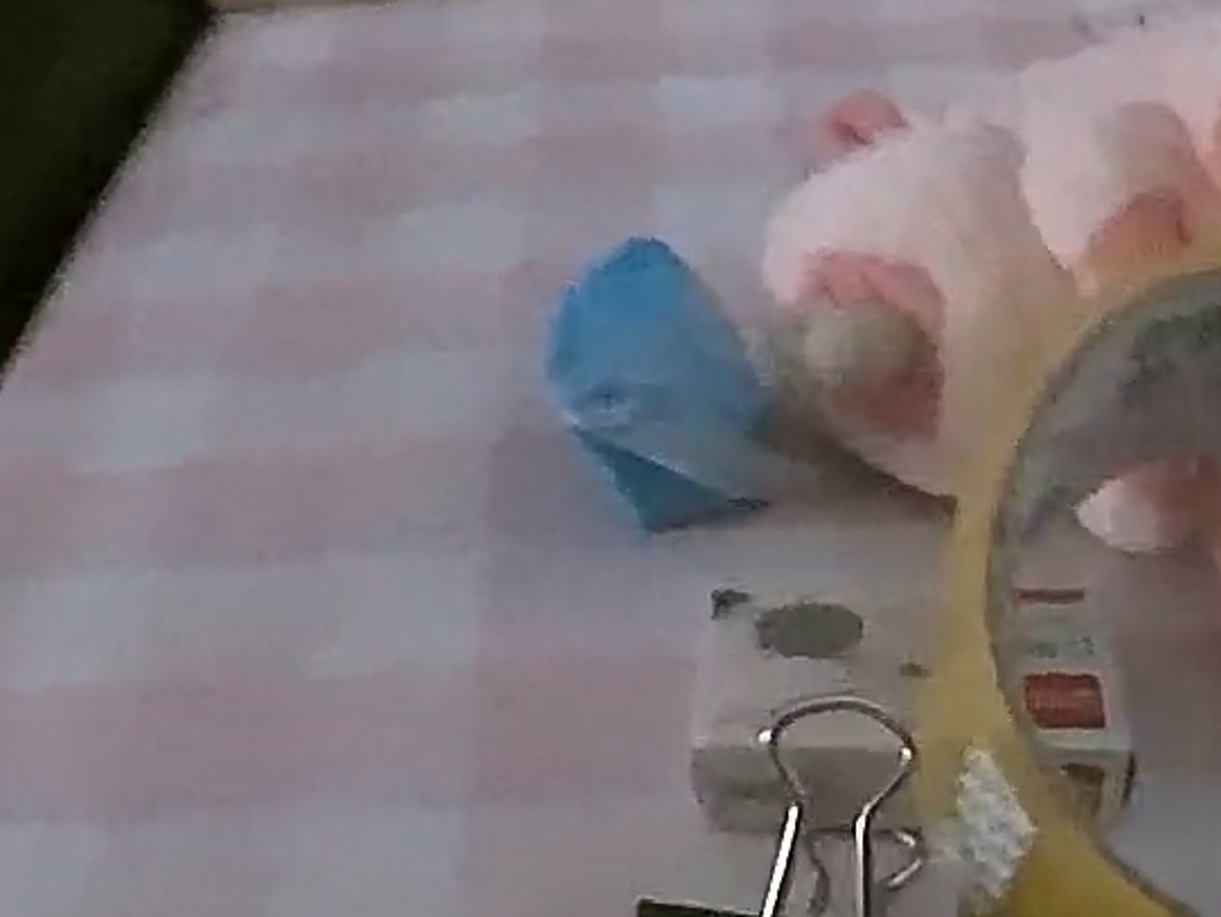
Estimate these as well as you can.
### Please say whether the blue packet seen at (654, 379) is narrow enough for gripper fingers that open to 0.1 m. Answer in JSON.
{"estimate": true}

### Getting the pink checked table cloth seen at (354, 647) to the blue packet seen at (654, 379) means moving it which way on screen, right or left? Answer in JSON.
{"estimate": "right"}

### Compared with the pink checked table cloth seen at (354, 647), which side is the small white box seen at (796, 704) on in the image, left or right? Answer in JSON.
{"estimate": "right"}

### The direction from the blue packet seen at (654, 379) to the small white box seen at (796, 704) in the image: down or up? Answer in JSON.
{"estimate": "down"}

### Vertical direction only, in the image: which way is the pink checked table cloth seen at (354, 647) from the blue packet seen at (654, 379), up or down? Answer in JSON.
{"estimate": "down"}

